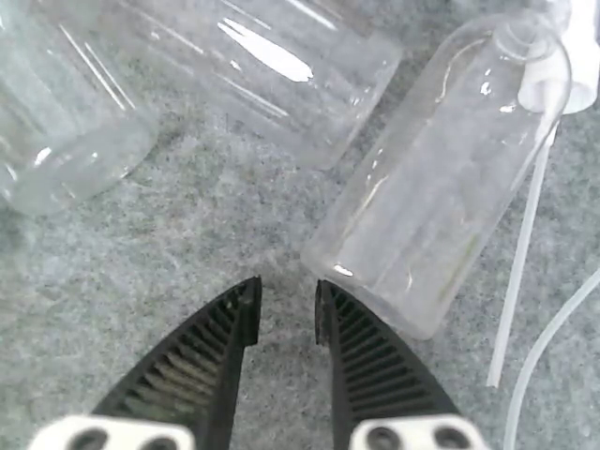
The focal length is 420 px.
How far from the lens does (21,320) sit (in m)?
0.127

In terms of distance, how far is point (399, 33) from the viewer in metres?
0.147

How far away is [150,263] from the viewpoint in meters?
0.133

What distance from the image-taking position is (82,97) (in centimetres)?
13.3

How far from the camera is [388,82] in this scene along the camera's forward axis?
146 millimetres

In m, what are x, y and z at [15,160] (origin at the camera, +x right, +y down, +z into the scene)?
(-0.090, -0.020, 0.130)

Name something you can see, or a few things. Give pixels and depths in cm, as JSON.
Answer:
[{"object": "bottle", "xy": [441, 187], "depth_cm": 14.6}]

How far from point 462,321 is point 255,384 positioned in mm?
72

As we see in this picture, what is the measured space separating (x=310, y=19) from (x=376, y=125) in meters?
0.042

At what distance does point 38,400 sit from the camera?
0.127m

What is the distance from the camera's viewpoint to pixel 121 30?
13.6cm

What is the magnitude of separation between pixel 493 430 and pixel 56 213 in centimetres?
15.8

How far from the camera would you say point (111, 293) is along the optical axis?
131 mm

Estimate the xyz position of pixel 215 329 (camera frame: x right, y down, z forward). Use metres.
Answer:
(-0.023, 0.026, 0.104)
